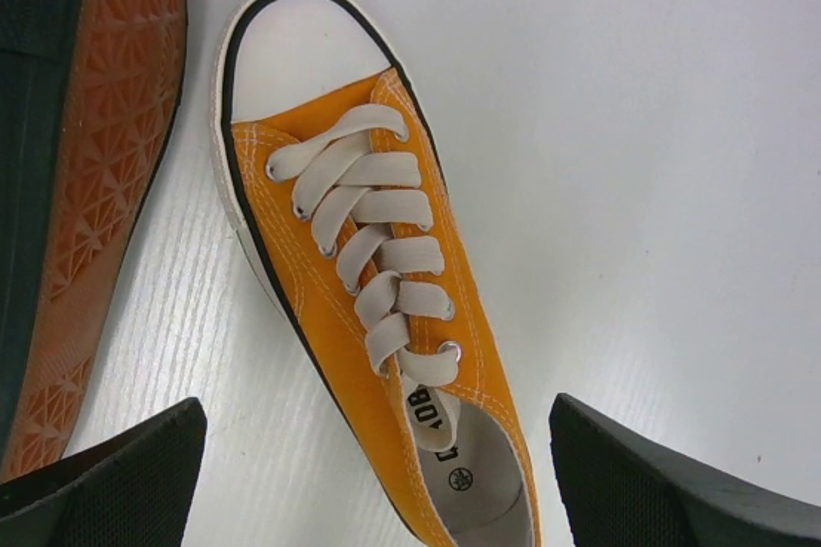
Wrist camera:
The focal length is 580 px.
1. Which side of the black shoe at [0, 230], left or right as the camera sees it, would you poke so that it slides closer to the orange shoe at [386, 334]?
left
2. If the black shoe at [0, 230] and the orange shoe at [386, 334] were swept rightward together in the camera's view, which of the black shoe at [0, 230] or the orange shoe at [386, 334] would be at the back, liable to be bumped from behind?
the black shoe
